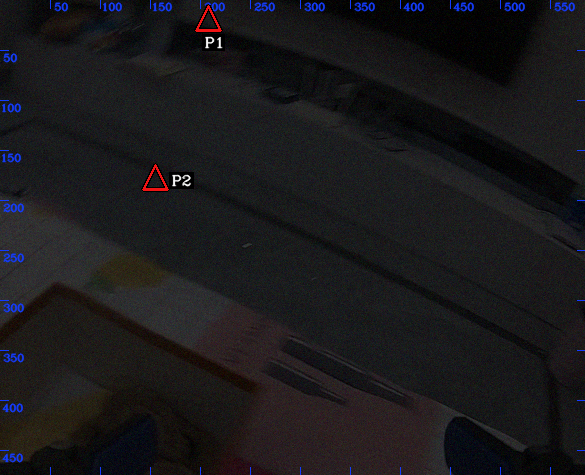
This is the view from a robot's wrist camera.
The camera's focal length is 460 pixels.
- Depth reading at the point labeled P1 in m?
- 1.83 m, roughly.
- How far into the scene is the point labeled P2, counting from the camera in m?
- Around 1.61 m.
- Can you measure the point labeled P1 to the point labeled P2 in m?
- Looks like 0.78 m.
